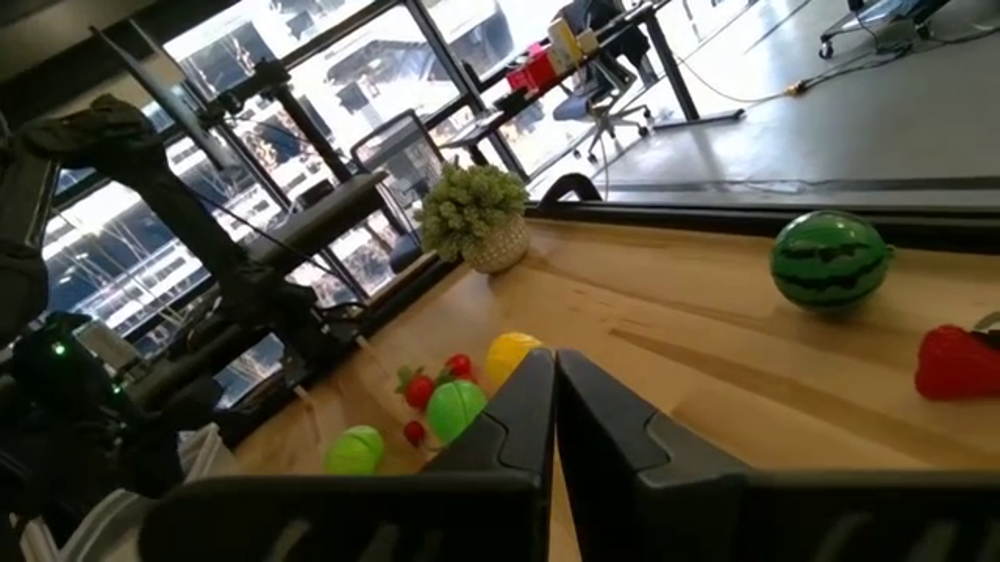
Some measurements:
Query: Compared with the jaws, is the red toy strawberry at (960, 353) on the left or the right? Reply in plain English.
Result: Aligning the TCP with the red toy strawberry at (960, 353) requires a shift to the right.
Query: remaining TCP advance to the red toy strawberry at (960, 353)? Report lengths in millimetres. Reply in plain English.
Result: Looking down the gripper's axis, the fingertips are behind the red toy strawberry at (960, 353) by 105 mm.
